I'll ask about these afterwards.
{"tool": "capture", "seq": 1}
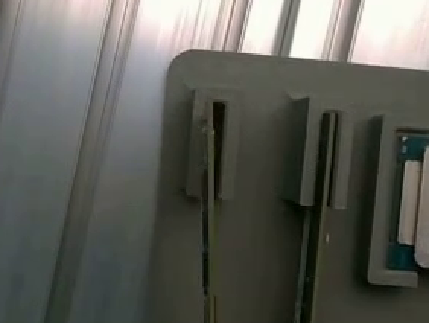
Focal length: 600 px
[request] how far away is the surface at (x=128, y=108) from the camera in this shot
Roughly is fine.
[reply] 21 centimeters.
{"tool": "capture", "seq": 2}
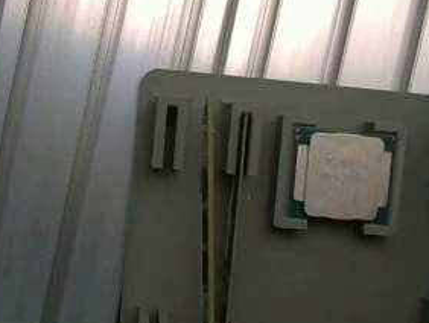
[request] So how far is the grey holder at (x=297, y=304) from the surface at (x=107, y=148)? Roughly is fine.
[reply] 13 centimeters.
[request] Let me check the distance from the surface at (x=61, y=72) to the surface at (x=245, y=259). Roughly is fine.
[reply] 14 centimeters.
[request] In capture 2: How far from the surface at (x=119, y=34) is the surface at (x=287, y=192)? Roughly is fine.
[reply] 12 centimeters.
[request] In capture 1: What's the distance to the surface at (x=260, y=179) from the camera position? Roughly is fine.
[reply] 21 centimeters.
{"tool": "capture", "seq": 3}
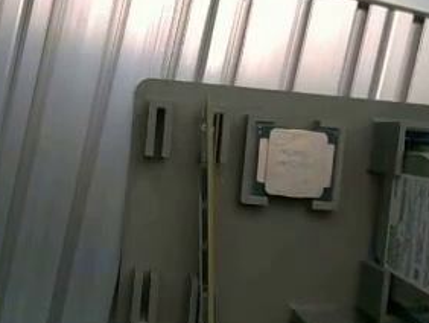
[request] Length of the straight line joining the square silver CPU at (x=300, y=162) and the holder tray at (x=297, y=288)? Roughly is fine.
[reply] 9 centimeters.
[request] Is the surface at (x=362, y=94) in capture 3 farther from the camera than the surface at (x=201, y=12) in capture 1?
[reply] Yes.
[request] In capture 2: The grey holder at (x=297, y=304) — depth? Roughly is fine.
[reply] 32 centimeters.
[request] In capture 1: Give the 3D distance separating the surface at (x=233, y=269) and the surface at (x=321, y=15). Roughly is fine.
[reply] 10 centimeters.
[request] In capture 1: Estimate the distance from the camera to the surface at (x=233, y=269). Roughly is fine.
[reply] 21 centimeters.
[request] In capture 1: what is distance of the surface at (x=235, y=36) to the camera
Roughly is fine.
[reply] 22 centimeters.
